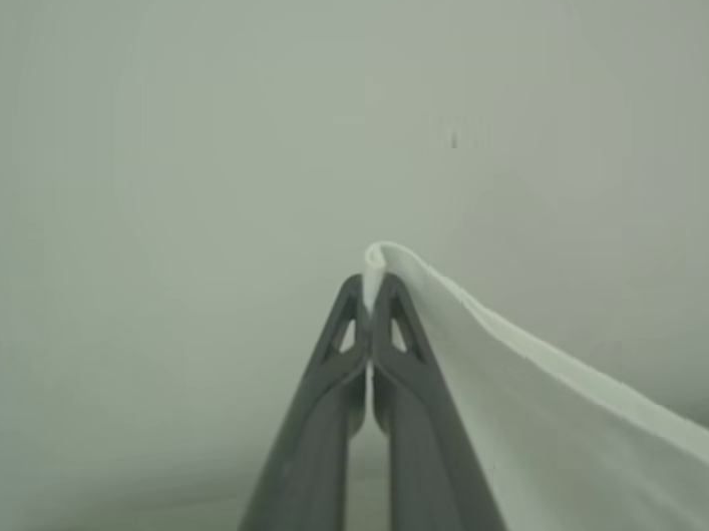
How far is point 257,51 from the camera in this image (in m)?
0.366

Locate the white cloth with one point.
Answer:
(625, 474)

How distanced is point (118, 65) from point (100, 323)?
0.233 m

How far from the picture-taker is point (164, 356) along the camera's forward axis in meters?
0.478

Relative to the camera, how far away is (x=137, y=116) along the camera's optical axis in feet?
1.250

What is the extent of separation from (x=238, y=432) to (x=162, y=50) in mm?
374

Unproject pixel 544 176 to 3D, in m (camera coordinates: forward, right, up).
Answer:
(0.419, 0.164, 0.077)

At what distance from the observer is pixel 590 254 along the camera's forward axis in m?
0.456

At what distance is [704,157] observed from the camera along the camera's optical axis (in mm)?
421

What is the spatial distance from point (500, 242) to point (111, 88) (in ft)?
1.143

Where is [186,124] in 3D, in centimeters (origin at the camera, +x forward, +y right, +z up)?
(38.5, -13.4, 11.2)

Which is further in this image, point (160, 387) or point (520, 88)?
point (160, 387)

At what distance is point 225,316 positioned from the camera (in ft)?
1.514

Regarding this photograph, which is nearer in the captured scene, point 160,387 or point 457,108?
point 457,108

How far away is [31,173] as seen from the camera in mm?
396

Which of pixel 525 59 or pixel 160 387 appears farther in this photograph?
pixel 160 387

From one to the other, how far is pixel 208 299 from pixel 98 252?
10.1 centimetres

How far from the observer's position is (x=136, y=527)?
383 mm
